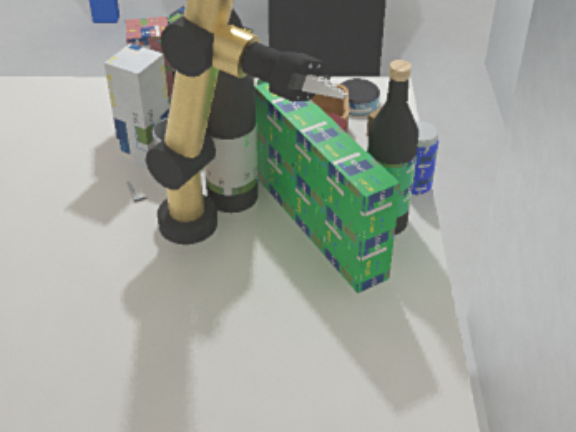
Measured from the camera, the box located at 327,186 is 1.2 metres away.
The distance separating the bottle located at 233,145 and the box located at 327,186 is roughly 0.2 metres.
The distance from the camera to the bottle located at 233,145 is 1.3 metres.
